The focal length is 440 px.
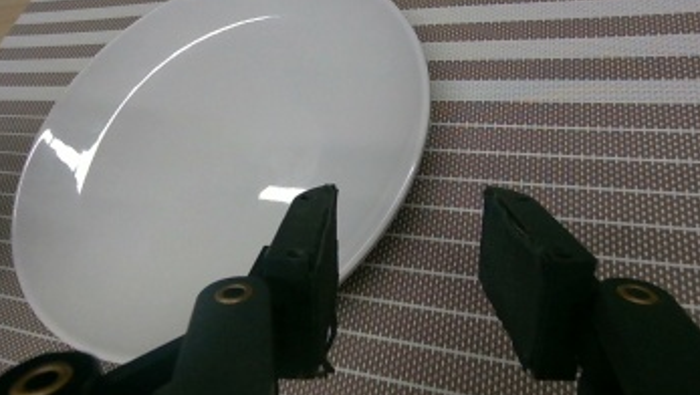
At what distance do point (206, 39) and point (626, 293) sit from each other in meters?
0.245

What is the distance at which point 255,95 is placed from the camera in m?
0.219

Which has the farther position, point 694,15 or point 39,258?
point 39,258

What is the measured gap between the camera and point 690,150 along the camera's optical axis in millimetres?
147

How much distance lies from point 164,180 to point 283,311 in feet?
0.530

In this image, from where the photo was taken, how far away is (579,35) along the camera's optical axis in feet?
0.591

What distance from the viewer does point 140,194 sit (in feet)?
0.704

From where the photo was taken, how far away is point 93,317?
0.579 feet

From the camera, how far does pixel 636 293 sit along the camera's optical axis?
66 mm

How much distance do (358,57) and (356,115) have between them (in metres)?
0.032

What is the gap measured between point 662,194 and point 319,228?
5.05 inches

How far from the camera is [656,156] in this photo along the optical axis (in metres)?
0.149

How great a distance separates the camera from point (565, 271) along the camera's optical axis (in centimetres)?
6.7

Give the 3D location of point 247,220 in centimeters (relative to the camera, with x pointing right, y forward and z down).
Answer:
(-4.3, 18.8, 1.0)

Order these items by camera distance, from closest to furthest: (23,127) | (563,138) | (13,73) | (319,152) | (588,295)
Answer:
(588,295), (563,138), (319,152), (23,127), (13,73)

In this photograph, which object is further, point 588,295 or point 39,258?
point 39,258

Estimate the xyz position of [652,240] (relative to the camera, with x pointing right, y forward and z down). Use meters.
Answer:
(0.100, 0.139, 0.014)

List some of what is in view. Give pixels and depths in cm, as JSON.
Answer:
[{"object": "mat", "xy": [410, 242], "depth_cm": 16.5}]
